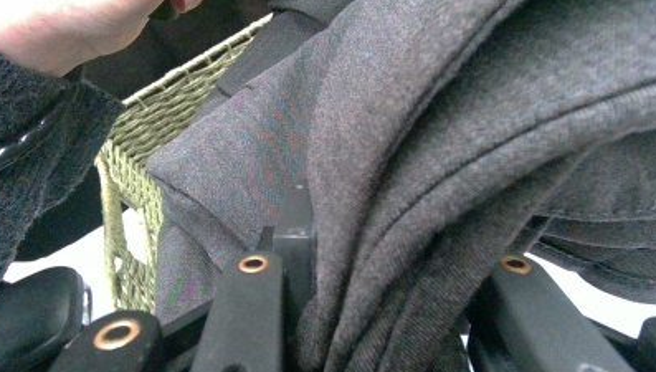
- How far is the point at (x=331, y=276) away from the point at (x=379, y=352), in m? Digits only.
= 0.016
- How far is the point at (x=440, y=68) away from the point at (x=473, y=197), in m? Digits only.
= 0.019
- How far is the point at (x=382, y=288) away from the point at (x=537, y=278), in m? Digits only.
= 0.032
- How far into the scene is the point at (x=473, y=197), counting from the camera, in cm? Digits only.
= 5.0
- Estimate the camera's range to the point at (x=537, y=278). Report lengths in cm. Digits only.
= 6.7
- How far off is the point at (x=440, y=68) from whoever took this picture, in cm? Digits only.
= 5.0
